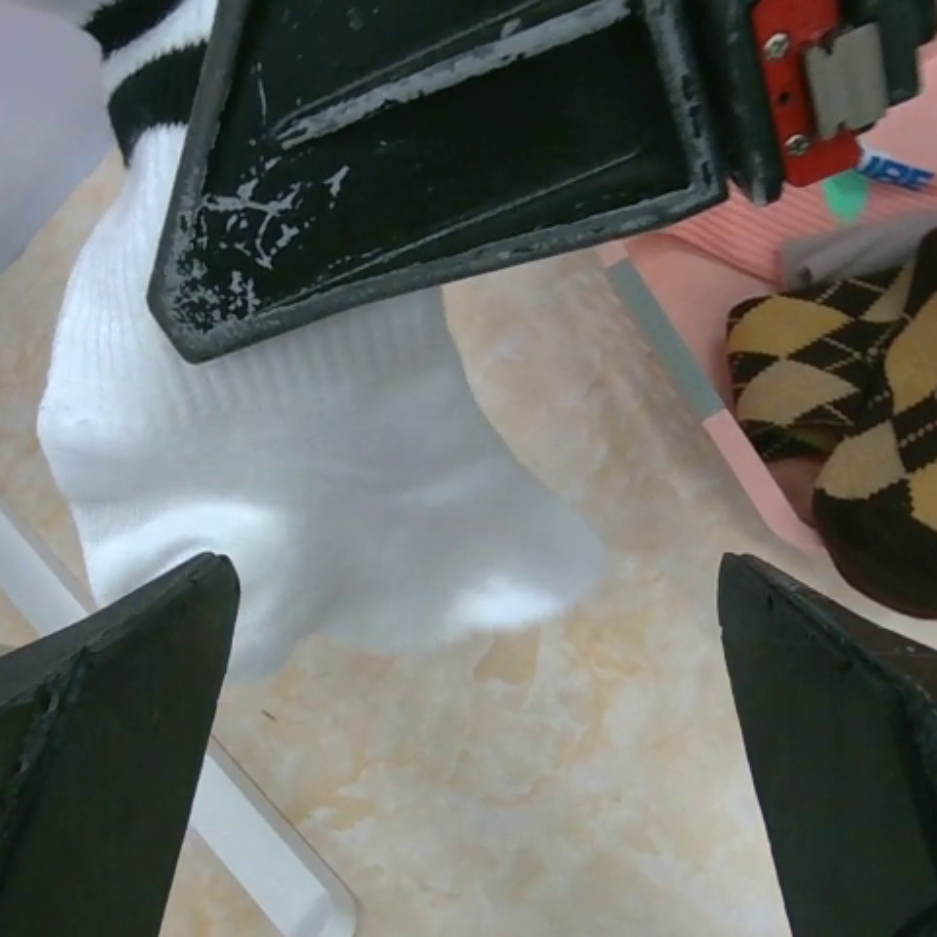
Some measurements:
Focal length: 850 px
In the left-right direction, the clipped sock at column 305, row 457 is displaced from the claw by 2.9 cm left.
